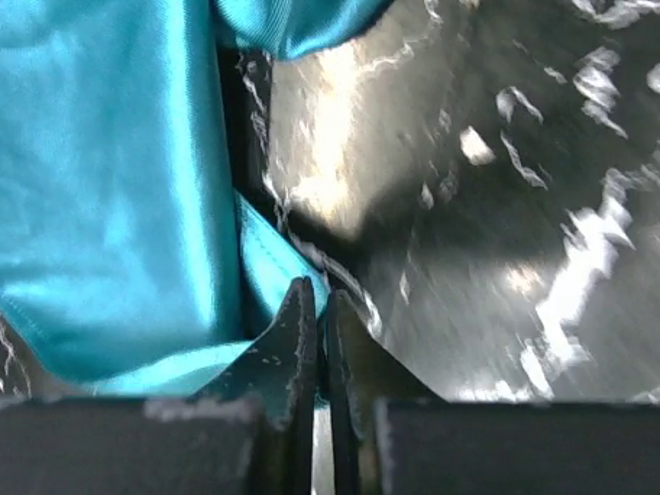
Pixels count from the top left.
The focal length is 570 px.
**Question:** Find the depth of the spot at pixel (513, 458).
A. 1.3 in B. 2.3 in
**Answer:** A

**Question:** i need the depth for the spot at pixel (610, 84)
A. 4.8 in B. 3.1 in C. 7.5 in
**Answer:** A

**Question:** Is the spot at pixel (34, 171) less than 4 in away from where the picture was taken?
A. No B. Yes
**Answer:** A

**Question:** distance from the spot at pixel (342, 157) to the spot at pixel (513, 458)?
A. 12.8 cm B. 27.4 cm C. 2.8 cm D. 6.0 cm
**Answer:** A

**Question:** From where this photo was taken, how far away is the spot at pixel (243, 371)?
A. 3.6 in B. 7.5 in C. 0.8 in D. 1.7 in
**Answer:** A

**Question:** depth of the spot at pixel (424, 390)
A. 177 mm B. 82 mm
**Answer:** B

